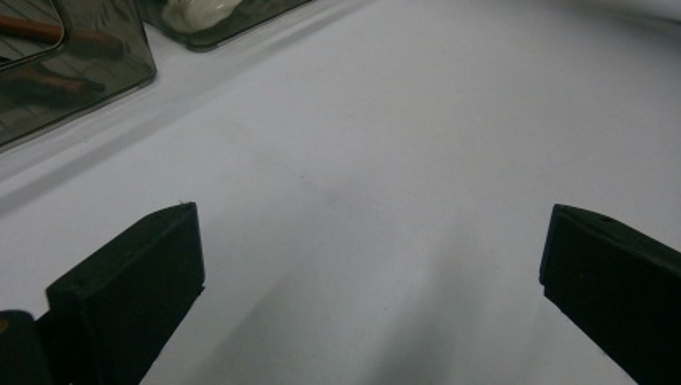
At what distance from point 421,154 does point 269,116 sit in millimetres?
79

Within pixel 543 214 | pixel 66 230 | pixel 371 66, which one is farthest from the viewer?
pixel 371 66

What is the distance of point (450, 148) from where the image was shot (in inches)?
6.99

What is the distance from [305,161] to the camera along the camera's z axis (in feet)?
0.524

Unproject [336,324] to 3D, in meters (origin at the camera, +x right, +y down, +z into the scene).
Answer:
(-0.001, 0.044, 0.115)

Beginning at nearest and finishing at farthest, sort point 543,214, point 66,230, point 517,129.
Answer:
point 66,230
point 543,214
point 517,129

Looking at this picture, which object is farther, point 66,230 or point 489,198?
point 489,198

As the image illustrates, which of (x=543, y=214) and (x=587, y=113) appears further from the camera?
(x=587, y=113)

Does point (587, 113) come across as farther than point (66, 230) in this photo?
Yes

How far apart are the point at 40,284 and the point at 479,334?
0.146 metres

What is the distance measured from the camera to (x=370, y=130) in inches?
7.03

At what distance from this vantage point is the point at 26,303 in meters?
0.103

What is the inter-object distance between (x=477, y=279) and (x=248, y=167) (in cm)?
10.5

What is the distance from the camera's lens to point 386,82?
0.683 feet

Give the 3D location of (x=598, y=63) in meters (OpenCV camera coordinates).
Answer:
(0.194, -0.096, 0.258)

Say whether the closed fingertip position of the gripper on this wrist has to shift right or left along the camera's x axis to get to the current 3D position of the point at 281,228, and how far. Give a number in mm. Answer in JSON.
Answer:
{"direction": "left", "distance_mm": 33}

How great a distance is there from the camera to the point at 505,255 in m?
0.140

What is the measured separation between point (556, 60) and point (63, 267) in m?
0.312

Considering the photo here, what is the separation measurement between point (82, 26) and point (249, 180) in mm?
93

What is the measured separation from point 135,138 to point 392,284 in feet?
0.424

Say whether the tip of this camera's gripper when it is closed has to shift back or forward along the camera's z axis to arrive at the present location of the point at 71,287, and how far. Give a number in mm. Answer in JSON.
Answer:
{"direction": "back", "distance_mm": 59}

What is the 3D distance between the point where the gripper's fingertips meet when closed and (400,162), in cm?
6.1

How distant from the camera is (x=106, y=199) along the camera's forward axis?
0.135 m

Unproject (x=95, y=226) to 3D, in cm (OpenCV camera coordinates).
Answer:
(-8.9, 1.3, 12.7)

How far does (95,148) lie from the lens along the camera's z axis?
0.150 m

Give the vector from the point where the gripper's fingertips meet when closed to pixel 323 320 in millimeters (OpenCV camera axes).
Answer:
(-16, 36, 3)

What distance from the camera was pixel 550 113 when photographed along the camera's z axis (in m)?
0.209
